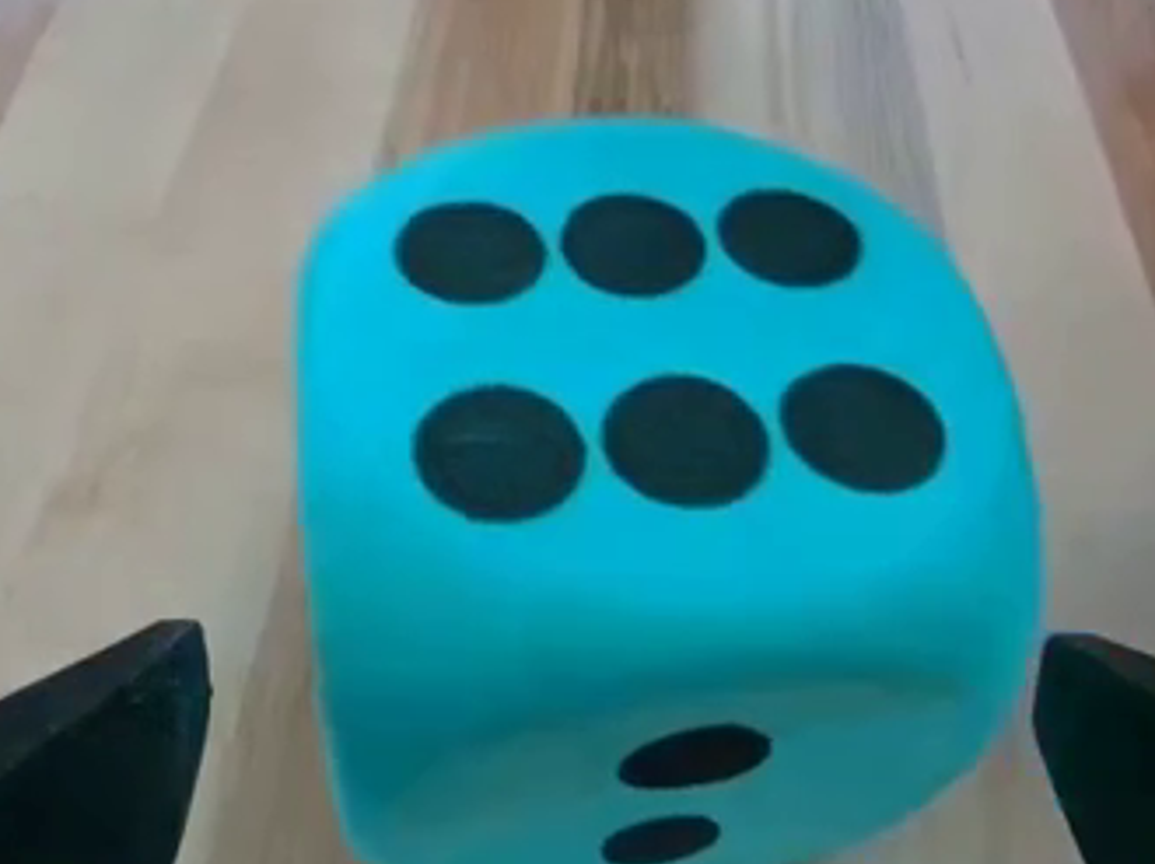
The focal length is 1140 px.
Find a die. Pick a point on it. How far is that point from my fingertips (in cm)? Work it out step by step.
Where the fingertips would meet: pixel (634, 674), depth ≈ 10.9 cm
Die: pixel (673, 515), depth ≈ 10.8 cm
Ahead = object depth - fingertip depth = 10.8 - 10.9 = -0.1 cm
Right of the fingertips ≈ 0.4 cm
Down from the fingertips ≈ -1.5 cm
Distance = sqrt(ahead^2 + right^2 + down^2) = sqrt((-0.1)^2 + 0.4^2 + (-1.5)^2) = 1.6 cm
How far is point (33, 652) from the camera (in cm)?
18.6
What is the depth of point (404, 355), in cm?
11.6
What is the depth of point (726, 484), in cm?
11.1
